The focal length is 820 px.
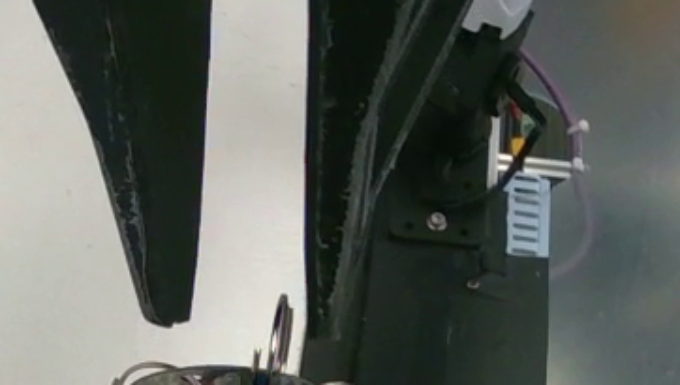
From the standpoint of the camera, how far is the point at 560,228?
2.025ft

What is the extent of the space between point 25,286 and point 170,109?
0.487 meters

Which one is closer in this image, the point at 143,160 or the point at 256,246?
the point at 143,160

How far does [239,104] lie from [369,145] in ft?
1.800

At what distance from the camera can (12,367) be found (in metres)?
0.546

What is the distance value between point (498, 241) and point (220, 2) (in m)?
0.318

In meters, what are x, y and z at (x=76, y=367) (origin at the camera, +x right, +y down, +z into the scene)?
(-0.185, 0.121, 0.548)

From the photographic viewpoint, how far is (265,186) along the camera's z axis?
2.055 ft

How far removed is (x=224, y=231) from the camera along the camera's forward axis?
23.85 inches

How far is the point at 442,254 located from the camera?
23.51 inches

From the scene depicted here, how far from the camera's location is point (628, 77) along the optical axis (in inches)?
27.21

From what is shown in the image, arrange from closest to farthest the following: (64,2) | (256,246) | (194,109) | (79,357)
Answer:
(64,2)
(194,109)
(79,357)
(256,246)

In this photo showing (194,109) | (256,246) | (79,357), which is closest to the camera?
(194,109)

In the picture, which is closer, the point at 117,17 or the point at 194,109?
the point at 117,17

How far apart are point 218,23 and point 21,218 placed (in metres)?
0.236

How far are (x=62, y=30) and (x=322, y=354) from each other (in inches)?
18.23

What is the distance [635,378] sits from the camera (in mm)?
558

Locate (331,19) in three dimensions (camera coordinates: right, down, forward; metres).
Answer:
(-0.001, -0.023, 0.116)

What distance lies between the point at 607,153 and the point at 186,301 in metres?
0.554

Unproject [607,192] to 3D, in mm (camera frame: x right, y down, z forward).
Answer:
(200, 2, 635)

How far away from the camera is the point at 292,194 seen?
624 millimetres

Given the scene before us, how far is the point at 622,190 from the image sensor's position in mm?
635

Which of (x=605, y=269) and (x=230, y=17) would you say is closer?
(x=605, y=269)
